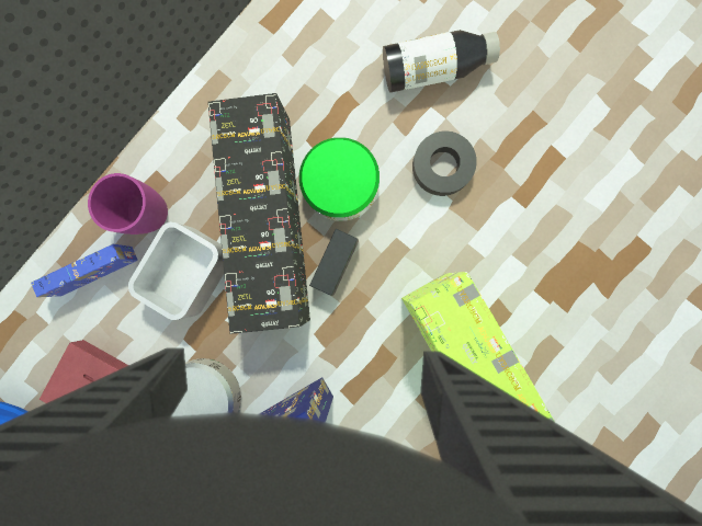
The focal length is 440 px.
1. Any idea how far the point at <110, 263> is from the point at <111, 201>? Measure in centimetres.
6.8
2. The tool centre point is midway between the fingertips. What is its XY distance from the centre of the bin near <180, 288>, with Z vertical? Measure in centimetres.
18.6
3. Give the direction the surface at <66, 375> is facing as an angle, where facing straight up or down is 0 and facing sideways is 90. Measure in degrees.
0
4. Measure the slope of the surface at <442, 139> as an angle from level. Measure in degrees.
0
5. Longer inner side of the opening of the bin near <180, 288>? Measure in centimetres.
7.8
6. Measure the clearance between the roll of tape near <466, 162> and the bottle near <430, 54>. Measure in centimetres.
5.2
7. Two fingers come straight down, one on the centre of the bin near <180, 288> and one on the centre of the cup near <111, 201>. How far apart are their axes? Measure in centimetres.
8.4
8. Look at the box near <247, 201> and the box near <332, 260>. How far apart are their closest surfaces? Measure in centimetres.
0.7
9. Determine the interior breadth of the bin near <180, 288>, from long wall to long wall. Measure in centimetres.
5.8
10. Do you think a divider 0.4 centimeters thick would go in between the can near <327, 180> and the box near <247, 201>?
yep
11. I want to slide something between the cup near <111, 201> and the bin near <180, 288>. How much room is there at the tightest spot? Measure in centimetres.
1.4
